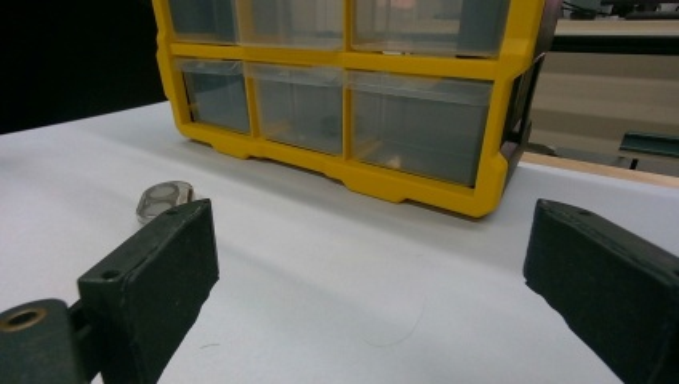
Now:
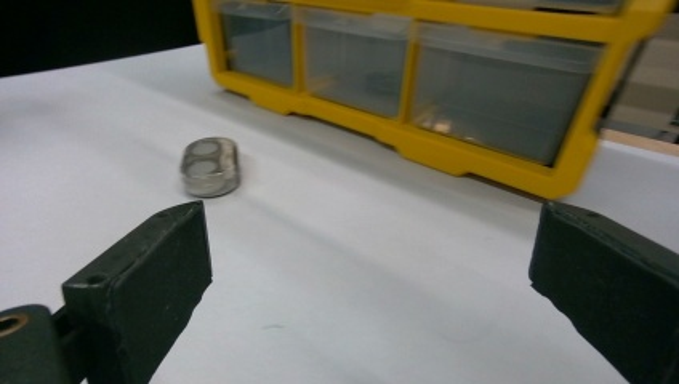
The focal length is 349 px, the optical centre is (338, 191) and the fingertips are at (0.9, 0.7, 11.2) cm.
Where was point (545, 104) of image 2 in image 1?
[460, 134]
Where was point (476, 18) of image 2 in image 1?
[393, 65]
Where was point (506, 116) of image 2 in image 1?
[432, 146]
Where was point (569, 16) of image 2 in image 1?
[462, 61]
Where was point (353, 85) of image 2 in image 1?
[308, 129]
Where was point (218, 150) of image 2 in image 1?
[174, 193]
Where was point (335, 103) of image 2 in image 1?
[287, 145]
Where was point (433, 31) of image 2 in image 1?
[360, 77]
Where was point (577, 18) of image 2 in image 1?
[468, 62]
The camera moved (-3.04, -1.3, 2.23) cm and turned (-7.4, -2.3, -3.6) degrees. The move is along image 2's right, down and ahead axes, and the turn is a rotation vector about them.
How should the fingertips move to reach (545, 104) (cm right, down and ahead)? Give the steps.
Match in image 1: (460, 134)
Lens distortion: small
Corrected for the turn = (460, 134) rotated by (7.4, 2.3, 3.6) degrees = (485, 94)
Shift in x = 485 - 545 = -60 px
Pixels from centre = 485 - 338 = 147 px
Depth = (focal length * move right - pixels from centre * move ahead) / shift = (349 * (-3.04) - 147 * 2.23) / (-60) = (-1060.96 - 327.81) / (-60) = -1388.77 / (-60) = 23.1 cm
Right of the camera = (x - centre x) * depth / focal length = (545 - 338) * 23.1 / 349 = 13.7 cm
Down from the camera = (y - centre y) * depth / focal length = (104 - 191) * 23.1 / 349 = -5.8 cm
From the fingertips = (right, down, depth) - fingertips = (13.7, -5.8, 23.1) - (0.9, 0.7, 11.2) = (12.8, -6.5, 11.9) cm
Is that point where the fingertips would close? no
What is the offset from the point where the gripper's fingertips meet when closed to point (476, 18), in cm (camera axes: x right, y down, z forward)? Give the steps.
Match in image 1: (393, 65)
Lens distortion: small
Corrected for the turn = (393, 65) rotated by (7.4, 2.3, 3.6) degrees = (421, 15)
Shift in x = 421 - 476 = -55 px
Pixels from centre = 421 - 338 = 83 px
Depth = (focal length * move right - pixels from centre * move ahead) / shift = (349 * (-3.04) - 83 * 2.23) / (-55) = (-1060.96 - 185.09) / (-55) = -1246.05 / (-55) = 22.7 cm
Right of the camera = (x - centre x) * depth / focal length = (476 - 338) * 22.7 / 349 = 9.0 cm
Down from the camera = (y - centre y) * depth / focal length = (18 - 191) * 22.7 / 349 = -11.3 cm
From the fingertips = (right, down, depth) - fingertips = (9.0, -11.3, 22.7) - (0.9, 0.7, 11.2) = (8.1, -12.0, 11.5) cm
Is that point where the fingertips would close? no
